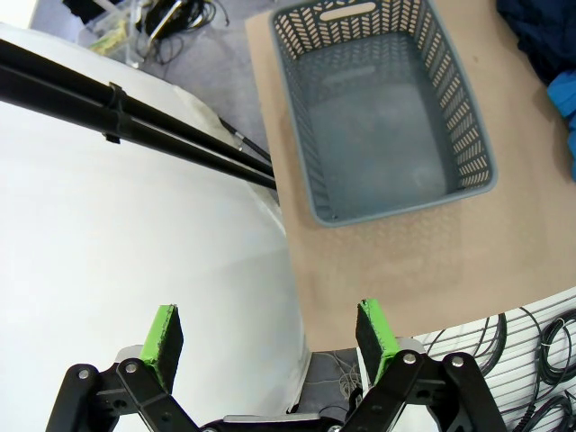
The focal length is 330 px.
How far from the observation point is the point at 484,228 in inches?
16.96

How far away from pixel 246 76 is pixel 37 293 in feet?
4.596

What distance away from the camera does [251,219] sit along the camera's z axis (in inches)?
46.85

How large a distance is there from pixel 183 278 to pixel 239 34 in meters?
1.367

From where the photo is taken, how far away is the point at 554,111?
396 millimetres

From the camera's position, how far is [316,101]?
490mm

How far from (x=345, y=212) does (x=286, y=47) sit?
26.4 cm

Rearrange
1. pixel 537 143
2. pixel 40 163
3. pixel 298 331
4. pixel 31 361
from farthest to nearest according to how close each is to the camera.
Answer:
pixel 298 331, pixel 40 163, pixel 537 143, pixel 31 361

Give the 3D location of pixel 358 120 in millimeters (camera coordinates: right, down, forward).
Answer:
(108, -150, 474)

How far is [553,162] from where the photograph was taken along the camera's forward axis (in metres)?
0.399

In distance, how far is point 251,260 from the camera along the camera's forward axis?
3.231 feet

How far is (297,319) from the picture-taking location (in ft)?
4.031

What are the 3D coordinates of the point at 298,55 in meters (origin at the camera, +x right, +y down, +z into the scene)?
(0.017, -0.269, 0.492)

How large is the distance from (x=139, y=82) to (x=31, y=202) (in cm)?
97.2

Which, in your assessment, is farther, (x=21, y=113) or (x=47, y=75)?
(x=21, y=113)

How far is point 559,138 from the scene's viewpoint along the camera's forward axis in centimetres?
39.5

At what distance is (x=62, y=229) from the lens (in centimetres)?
44.8

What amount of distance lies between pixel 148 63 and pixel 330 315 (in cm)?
182.2

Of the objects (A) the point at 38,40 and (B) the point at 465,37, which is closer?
(B) the point at 465,37

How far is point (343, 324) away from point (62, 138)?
0.653 m

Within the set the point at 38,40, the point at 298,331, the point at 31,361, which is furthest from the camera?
the point at 298,331

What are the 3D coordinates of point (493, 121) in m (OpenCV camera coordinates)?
(0.324, -0.152, 0.427)

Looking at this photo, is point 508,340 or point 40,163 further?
point 508,340
